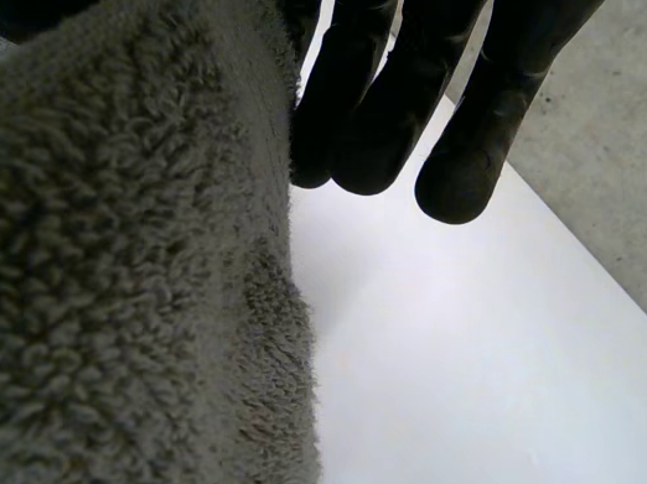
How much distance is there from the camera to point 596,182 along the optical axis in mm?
546

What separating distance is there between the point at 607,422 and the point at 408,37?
343 millimetres

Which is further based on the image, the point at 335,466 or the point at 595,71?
the point at 595,71

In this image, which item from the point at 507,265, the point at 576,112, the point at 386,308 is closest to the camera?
the point at 386,308

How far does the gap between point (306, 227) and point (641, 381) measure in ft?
1.121

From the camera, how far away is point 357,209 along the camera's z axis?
12.91 inches

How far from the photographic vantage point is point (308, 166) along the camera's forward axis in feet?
0.422

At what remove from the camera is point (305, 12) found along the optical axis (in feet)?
0.430

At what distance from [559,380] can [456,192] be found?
0.966 ft

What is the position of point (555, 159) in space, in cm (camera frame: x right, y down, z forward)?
(26.3, -9.4, 56.0)

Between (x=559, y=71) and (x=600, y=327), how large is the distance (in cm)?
27.3

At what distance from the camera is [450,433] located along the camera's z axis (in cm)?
25.4

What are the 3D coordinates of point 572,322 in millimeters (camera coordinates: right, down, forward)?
(206, 67, 417)

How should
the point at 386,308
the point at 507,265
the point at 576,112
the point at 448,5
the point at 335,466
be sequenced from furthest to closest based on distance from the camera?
1. the point at 576,112
2. the point at 507,265
3. the point at 386,308
4. the point at 335,466
5. the point at 448,5

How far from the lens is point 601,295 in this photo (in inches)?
19.84

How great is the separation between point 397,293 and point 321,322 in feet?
0.230

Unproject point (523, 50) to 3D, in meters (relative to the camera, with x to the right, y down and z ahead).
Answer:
(0.043, -0.041, 0.105)

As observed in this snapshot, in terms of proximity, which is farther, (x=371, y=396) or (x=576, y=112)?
(x=576, y=112)

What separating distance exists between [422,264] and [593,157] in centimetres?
32.3

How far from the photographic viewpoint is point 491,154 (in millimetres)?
108

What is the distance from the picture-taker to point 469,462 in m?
0.250

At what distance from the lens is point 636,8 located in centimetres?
47.8

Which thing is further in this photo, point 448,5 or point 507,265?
point 507,265
